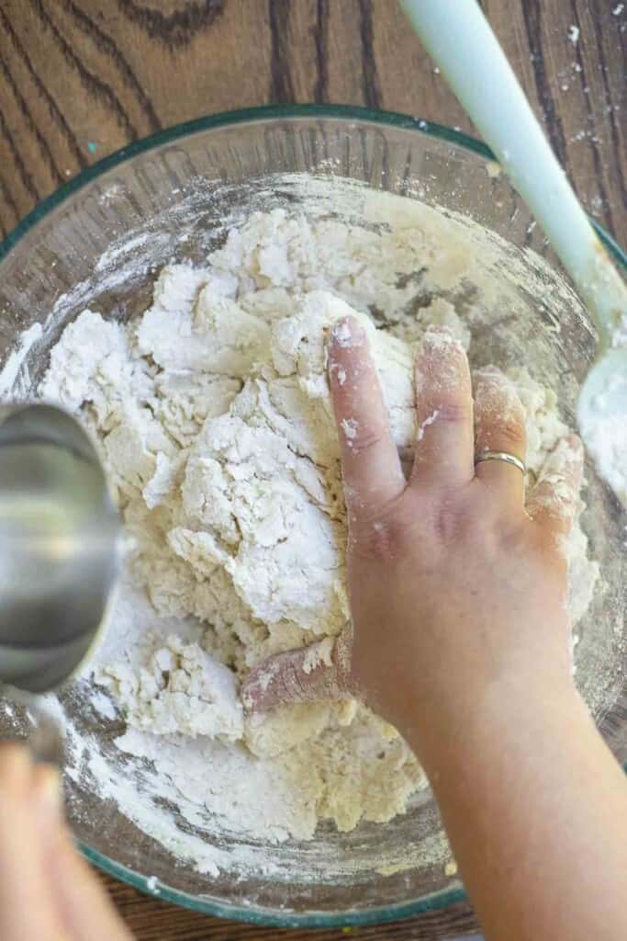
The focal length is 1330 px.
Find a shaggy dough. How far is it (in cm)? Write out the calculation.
Location: (252, 511)
Opposite edges: (252, 831), (258, 214)
Span in the image = √((258 - 252)² + (831 - 214)²) = 617 px
Physical span ≈ 23.0 cm
Depth = focal length × physical span / span in the image = 1330 × 23.0 / 617 = 49.6 cm
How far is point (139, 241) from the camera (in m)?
0.50
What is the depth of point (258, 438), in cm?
47.1
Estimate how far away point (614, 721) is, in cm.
48.9
